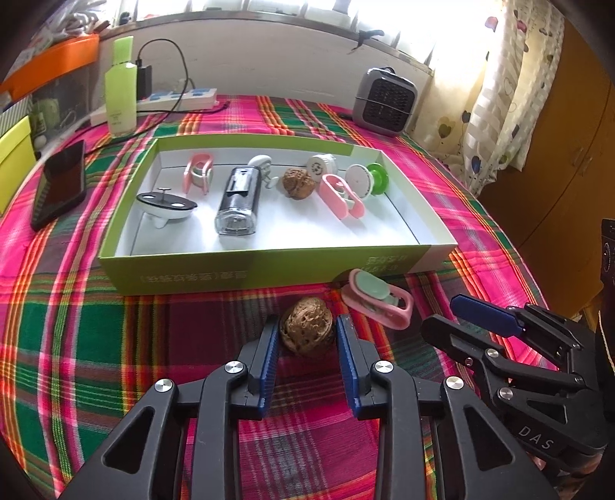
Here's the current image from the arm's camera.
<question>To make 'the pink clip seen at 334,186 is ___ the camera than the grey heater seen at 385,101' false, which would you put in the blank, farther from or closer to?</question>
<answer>farther from</answer>
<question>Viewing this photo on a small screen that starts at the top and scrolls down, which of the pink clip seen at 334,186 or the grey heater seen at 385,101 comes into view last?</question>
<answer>the pink clip</answer>
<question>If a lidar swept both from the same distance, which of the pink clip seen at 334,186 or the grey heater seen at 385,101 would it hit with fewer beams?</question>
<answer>the pink clip</answer>
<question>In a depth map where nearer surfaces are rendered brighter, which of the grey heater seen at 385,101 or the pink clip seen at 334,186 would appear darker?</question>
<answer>the grey heater</answer>
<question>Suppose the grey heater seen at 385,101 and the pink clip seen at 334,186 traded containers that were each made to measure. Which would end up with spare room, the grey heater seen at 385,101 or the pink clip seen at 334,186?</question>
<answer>the pink clip</answer>
